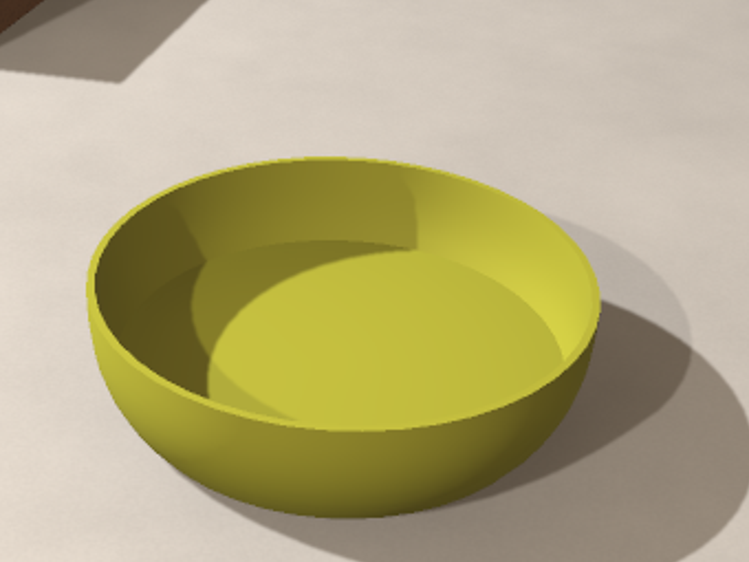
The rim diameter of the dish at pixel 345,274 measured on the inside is 9 centimeters.
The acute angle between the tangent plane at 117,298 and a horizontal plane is 77 degrees.
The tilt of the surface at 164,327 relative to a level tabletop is 0 degrees.
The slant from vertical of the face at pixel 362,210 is 11 degrees.
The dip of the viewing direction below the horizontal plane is 32 degrees.
